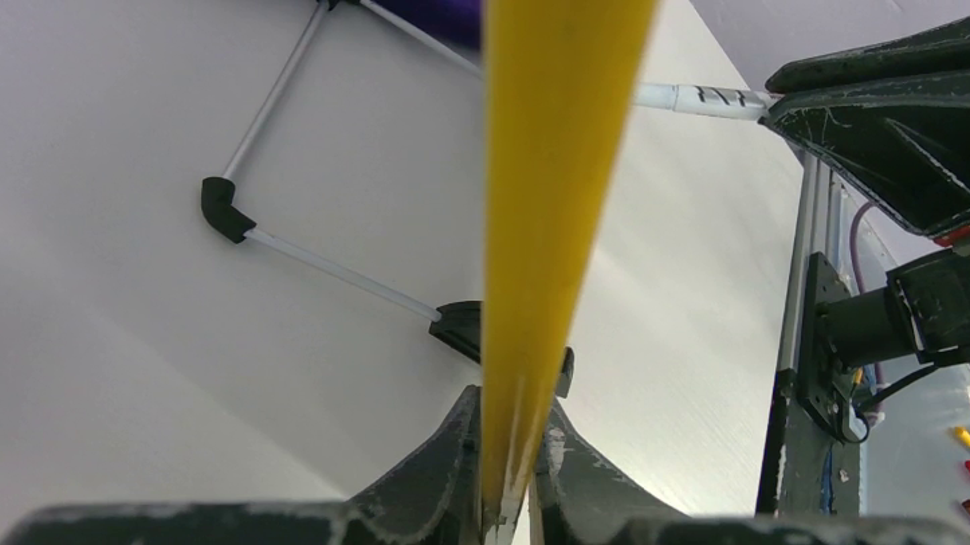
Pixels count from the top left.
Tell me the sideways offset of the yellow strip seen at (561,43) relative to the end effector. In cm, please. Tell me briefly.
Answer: For the yellow strip seen at (561,43): 0.5 centimetres to the right.
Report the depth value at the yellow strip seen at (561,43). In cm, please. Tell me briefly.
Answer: Estimated at 3.8 centimetres.
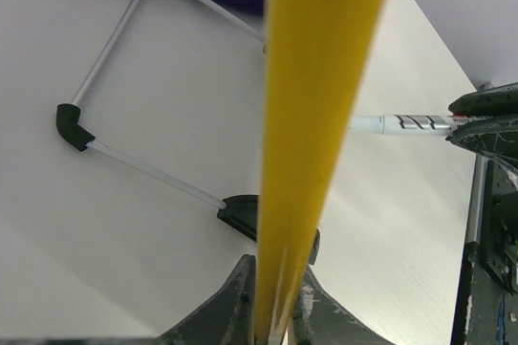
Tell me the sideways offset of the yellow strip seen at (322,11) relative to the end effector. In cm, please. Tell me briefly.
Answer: For the yellow strip seen at (322,11): 0.6 centimetres to the right.
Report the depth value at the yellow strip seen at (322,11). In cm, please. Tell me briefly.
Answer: Estimated at 3.8 centimetres.
